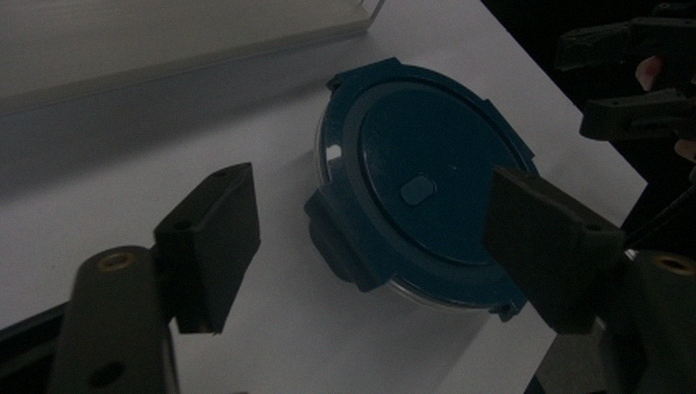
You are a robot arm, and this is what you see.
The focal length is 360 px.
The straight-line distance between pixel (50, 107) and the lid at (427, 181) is 207 mm.
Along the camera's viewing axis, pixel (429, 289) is 157 mm out.
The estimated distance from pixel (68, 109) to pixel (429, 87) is 208 mm.
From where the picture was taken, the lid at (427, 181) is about 183 mm away.
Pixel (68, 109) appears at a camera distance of 195 mm.
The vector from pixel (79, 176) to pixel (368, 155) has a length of 150 mm.
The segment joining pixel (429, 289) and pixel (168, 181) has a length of 153 mm.
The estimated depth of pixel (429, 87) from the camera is 222 mm.
